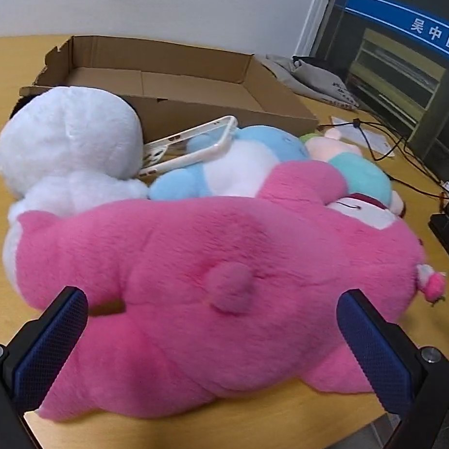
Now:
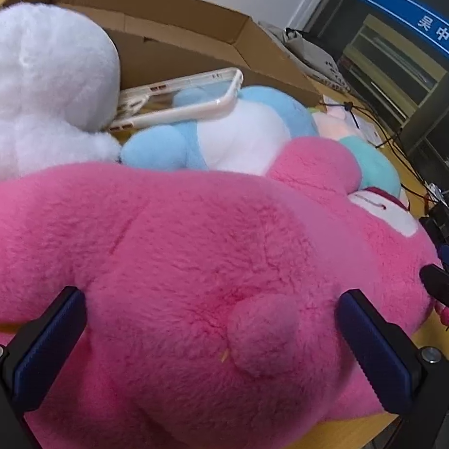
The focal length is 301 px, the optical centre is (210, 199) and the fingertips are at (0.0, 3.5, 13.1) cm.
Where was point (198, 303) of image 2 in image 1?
[190, 270]
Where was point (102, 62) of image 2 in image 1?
[126, 128]
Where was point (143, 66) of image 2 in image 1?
[160, 122]
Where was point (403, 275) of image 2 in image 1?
[372, 259]
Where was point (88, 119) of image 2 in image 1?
[122, 171]
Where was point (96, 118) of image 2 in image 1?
[128, 169]
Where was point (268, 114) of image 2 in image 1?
[259, 148]
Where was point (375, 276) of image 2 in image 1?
[342, 260]
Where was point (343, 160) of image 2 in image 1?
[322, 175]
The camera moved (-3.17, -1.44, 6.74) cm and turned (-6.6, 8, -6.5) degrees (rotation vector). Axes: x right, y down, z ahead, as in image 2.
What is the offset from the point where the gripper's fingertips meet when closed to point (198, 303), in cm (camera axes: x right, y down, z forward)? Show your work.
In image 1: (190, 270)
Lens distortion: small
Without the rotation = (190, 270) rotated by (6.6, -8, 6.5) degrees = (142, 230)
Shift in y = 230 − 303 = -73 px
Pixels from centre = 230 − 199 = 31 px
Depth = (focal length × move down − pixels from centre × move ahead) / shift = (301 × (-1.44) − 31 × 6.74) / (-73) = (-433.44 − 208.94) / (-73) = -642.38 / (-73) = 8.8 cm
Right of the camera ≈ -0.3 cm
Down from the camera ≈ 3.2 cm
From the fingertips = (right, down, depth) − fingertips = (-0.3, 3.2, 8.8) − (0.0, 3.5, 13.1) = (-0.3, -0.3, -4.3) cm
Between the fingers? maybe
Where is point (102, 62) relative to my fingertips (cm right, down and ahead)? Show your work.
In image 1: (126, 128)
Lens distortion: too large to triangulate
Depth ≈ 19.1 cm
Right of the camera ≈ -7.8 cm
Down from the camera ≈ -9.9 cm
From the fingertips = (right, down, depth) − fingertips = (-7.8, -9.9, 19.1) − (0.0, 3.5, 13.1) = (-7.8, -13.4, 6.0) cm
Between the fingers? no
